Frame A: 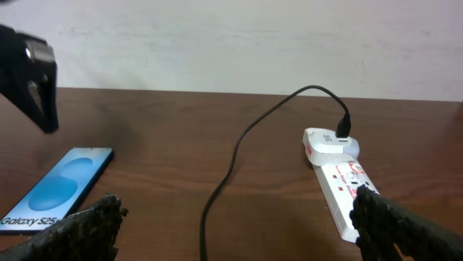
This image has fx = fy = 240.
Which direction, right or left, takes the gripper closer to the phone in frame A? left
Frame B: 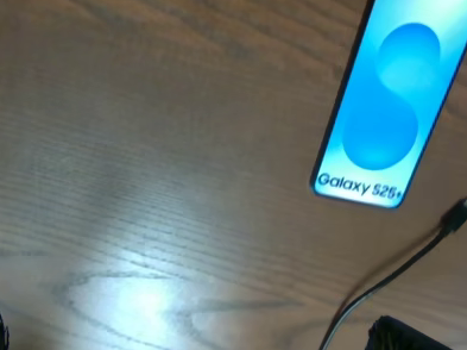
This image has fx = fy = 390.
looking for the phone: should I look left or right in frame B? right
